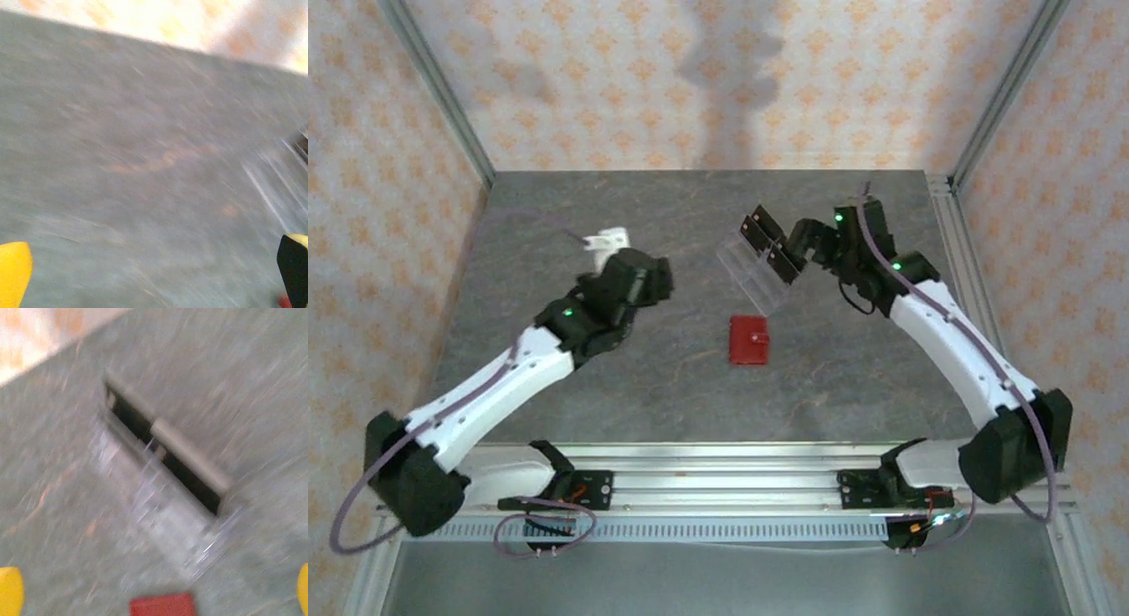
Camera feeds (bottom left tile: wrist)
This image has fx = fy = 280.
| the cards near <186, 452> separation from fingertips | 13.1cm. |
